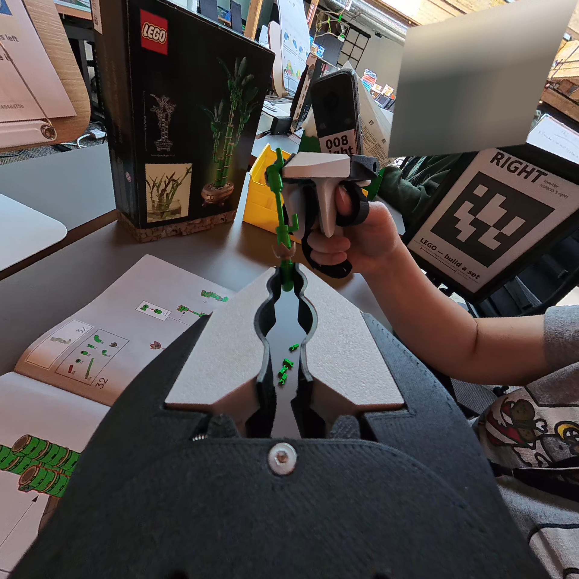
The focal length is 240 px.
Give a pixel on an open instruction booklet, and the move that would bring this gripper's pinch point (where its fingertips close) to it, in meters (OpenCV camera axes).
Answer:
(103,332), offset (-0.197, 0.060, 0.105)

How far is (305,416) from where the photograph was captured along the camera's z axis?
0.923ft

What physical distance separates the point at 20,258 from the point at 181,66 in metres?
0.28

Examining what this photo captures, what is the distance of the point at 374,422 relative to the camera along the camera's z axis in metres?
0.06

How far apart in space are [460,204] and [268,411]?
1.959ft

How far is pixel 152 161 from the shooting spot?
0.30 m

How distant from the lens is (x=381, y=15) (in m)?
4.89

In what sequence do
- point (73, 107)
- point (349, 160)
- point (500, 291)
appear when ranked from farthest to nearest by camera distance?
point (500, 291) > point (73, 107) > point (349, 160)

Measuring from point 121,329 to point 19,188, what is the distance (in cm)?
28.4

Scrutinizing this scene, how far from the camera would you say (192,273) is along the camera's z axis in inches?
14.30

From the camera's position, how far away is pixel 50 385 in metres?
0.22

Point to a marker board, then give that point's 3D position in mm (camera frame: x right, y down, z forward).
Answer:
(488, 219), at (434, -152, 528)

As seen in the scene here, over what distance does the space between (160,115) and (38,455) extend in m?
0.33

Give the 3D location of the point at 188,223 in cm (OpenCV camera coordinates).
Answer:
(-16.6, -10.9, 40.2)

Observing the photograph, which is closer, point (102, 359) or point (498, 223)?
point (102, 359)

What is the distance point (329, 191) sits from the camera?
7.20 inches

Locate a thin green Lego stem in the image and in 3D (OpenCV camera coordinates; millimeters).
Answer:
[280,211], at (-5, -46, 144)

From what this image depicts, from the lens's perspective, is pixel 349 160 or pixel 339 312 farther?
pixel 349 160

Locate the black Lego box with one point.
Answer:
(188,125)

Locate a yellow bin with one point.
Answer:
(264, 194)

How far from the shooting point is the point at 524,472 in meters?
0.28

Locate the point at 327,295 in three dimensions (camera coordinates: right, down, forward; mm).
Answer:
(17, 3, 106)
